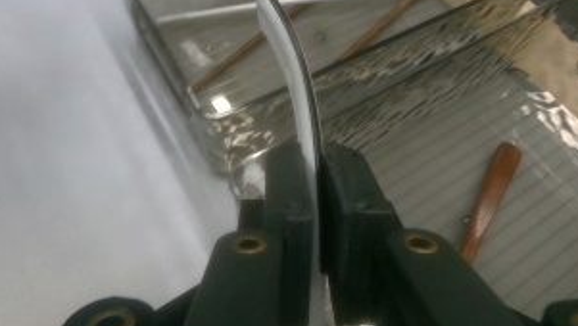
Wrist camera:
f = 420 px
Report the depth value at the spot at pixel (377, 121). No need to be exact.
26 cm.
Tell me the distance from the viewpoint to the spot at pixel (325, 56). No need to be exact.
33 cm.
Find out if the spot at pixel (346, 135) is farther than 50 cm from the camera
Nope.
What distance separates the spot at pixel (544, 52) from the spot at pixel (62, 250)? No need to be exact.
36 cm.
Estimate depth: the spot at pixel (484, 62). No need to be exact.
29 cm.
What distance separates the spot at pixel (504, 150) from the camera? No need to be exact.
29 cm.
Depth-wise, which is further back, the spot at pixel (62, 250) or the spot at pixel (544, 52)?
The spot at pixel (544, 52).
